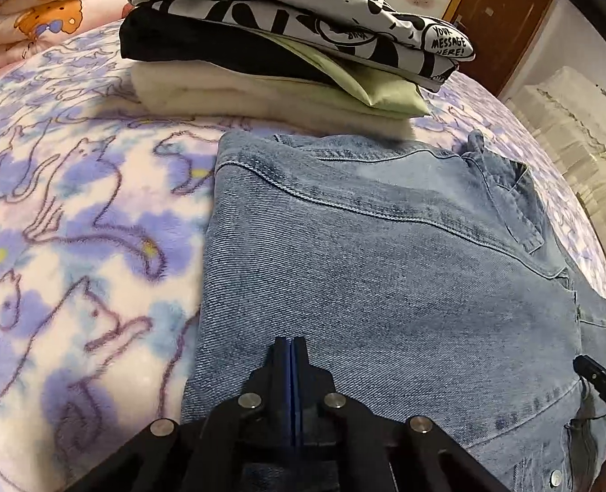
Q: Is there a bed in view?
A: yep
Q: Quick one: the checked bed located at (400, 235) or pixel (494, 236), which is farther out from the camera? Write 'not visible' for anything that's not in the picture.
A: not visible
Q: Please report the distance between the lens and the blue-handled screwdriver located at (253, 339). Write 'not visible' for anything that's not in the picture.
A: not visible
